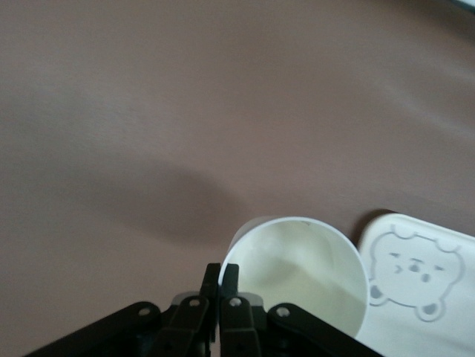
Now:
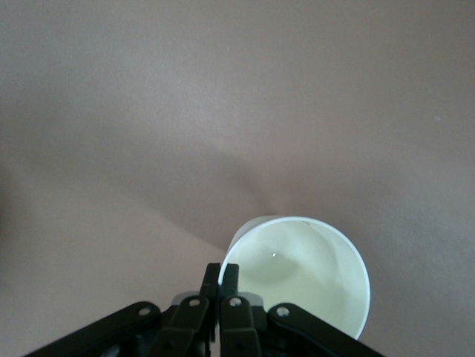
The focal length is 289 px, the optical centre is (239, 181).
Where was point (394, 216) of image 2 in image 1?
[108, 77]
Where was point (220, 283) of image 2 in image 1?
on the gripper
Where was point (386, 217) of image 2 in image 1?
[102, 79]
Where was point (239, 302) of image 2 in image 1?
on the gripper
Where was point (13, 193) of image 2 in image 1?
out of view
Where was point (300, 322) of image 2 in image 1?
on the gripper
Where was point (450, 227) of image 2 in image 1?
[153, 78]
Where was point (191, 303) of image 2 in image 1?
on the gripper
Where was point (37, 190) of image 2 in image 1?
out of view
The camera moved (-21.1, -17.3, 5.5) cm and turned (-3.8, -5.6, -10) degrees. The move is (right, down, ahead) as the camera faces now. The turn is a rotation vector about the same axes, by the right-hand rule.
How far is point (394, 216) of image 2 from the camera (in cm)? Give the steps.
Same point in image 1: (108, 77)
Lens distortion: small
Corrected for the turn = (108, 77) rotated by (3.8, 5.6, 10) degrees = (159, 40)
Disparity in x = 159 − 394 = -235 px
Pixels from centre = 159 − 239 = -80 px
Depth = (focal length × move right − pixels from centre × move ahead) / disparity = (289 × (-21.1) − (-80) × 5.5) / (-235) = (-6097.9 − (-440)) / (-235) = -5657.9 / (-235) = 24.1 cm
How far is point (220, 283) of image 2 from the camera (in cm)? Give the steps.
Same point in image 1: it moves with the camera, so can't triangulate
Depth by eye ≈ 14.1 cm
